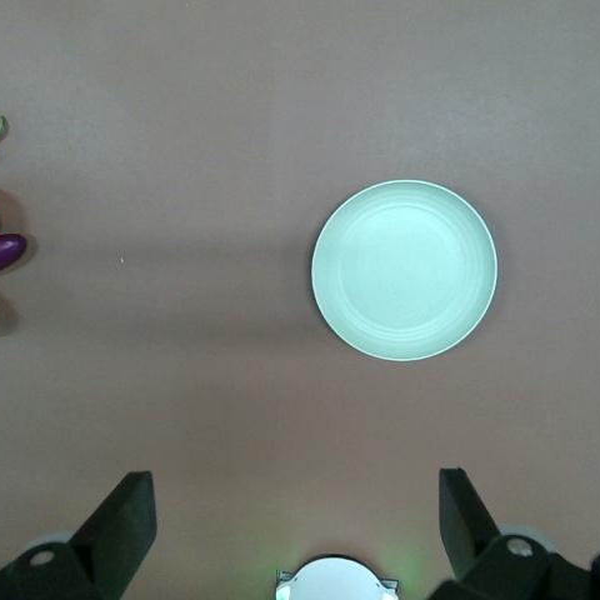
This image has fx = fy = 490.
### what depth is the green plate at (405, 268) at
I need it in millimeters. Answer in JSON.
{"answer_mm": 604}

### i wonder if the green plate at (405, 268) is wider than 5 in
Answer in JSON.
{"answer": true}

